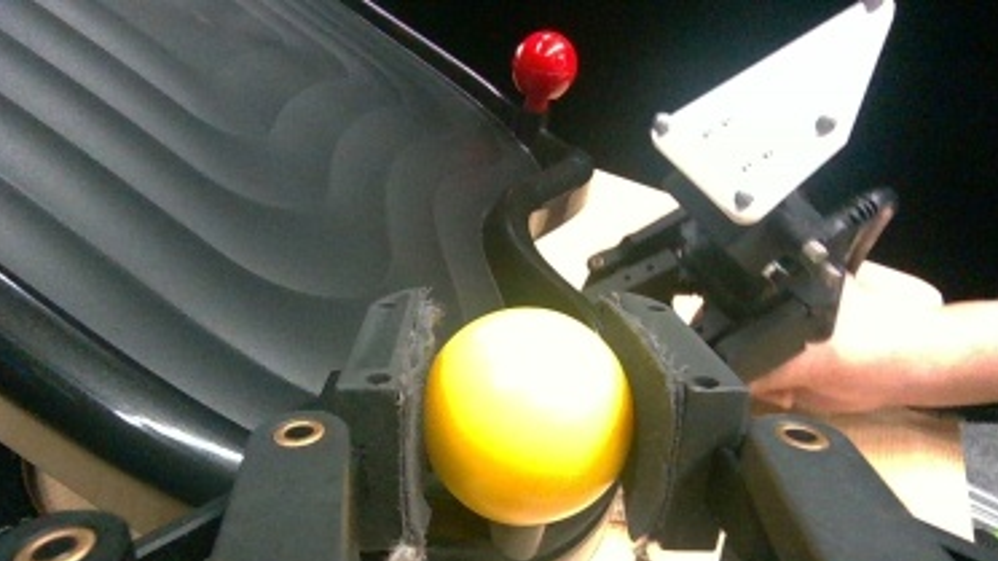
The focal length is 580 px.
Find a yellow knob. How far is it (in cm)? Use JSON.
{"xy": [529, 412], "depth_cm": 8.4}
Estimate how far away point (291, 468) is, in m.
0.065
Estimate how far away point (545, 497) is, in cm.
8.4
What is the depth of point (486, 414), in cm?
8.5
